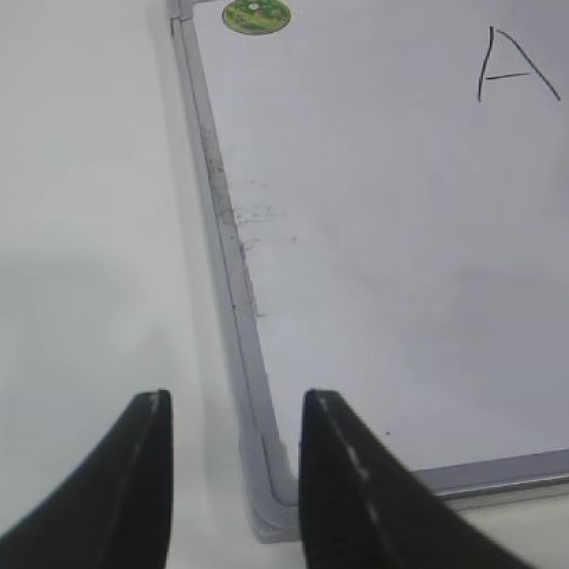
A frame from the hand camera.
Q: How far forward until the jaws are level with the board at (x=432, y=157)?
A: 337 millimetres
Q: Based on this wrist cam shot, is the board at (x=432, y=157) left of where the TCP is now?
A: nope
